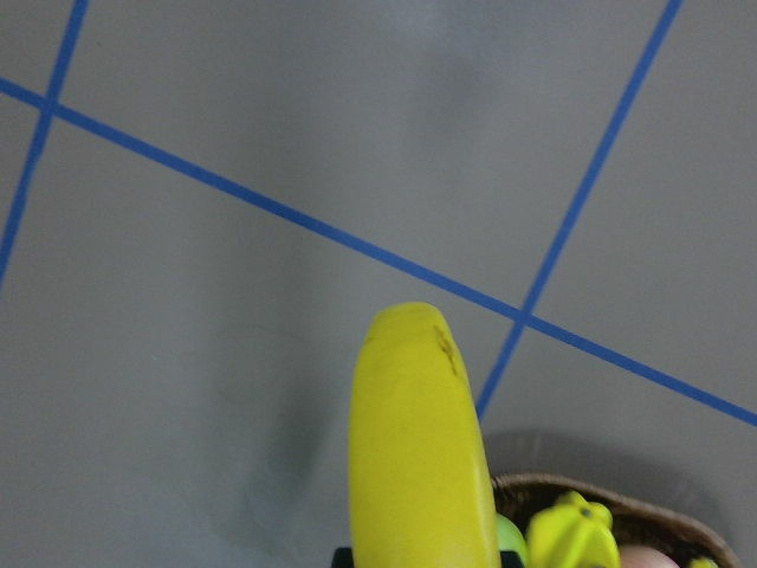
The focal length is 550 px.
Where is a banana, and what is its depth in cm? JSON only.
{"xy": [421, 497], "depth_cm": 15.3}
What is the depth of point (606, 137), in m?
0.43
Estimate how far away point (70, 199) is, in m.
0.42
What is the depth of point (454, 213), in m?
0.44
